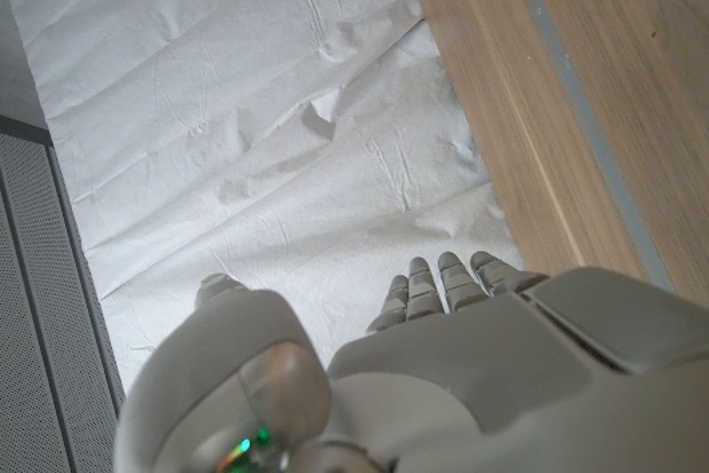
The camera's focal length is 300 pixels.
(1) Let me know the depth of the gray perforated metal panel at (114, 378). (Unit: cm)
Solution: 132.5
